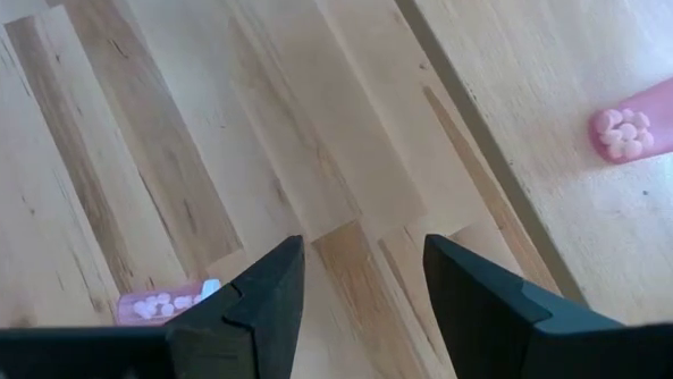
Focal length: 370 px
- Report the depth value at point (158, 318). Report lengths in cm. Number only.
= 24.7
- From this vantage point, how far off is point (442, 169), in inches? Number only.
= 11.3
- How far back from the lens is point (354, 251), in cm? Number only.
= 27.1
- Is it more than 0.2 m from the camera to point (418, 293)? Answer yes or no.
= Yes.
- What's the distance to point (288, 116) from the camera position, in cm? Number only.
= 28.1
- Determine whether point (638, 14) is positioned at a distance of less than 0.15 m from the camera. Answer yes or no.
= No.
